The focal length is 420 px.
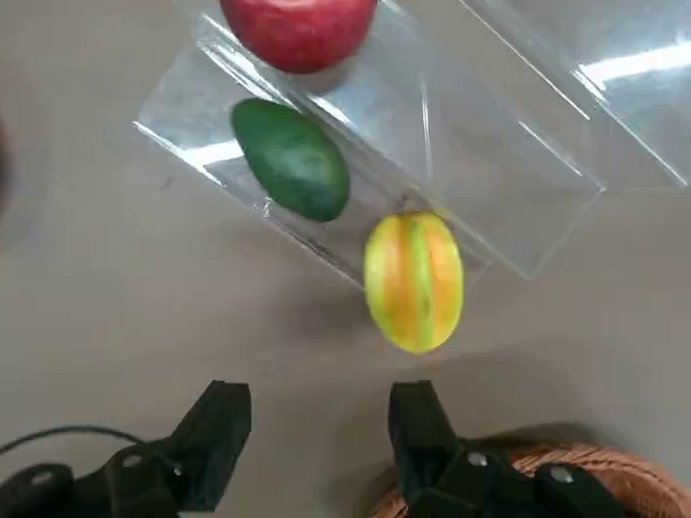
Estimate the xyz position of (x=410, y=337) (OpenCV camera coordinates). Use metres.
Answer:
(0.044, 0.052, 0.297)

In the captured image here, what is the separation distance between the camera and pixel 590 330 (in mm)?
405

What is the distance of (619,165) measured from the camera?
0.37m

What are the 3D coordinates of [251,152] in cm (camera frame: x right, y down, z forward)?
(-6.3, -7.1, 26.8)

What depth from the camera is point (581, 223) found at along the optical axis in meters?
0.38

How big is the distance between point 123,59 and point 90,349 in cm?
24.0

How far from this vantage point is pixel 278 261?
0.36m

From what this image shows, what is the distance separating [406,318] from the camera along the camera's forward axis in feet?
0.95

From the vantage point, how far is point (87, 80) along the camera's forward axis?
12.46 inches

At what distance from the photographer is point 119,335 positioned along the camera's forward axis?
360 mm

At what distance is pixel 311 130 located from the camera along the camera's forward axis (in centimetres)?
26.7

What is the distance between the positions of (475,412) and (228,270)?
0.899 ft

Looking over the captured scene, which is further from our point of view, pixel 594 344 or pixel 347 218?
pixel 594 344

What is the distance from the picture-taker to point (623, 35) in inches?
13.74

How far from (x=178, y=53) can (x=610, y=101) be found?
361 mm

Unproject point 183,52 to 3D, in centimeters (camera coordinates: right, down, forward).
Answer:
(-12.8, -16.3, 31.9)

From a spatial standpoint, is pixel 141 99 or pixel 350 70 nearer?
pixel 350 70

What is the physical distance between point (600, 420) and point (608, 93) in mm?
320

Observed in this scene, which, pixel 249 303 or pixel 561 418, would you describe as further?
pixel 561 418

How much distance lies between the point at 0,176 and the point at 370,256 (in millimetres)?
297

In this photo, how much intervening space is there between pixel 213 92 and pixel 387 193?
6.34 inches

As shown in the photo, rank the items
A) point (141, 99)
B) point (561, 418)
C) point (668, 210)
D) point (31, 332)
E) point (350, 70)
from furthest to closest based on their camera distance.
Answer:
point (561, 418), point (668, 210), point (31, 332), point (141, 99), point (350, 70)

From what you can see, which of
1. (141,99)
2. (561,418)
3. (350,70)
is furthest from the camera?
(561,418)
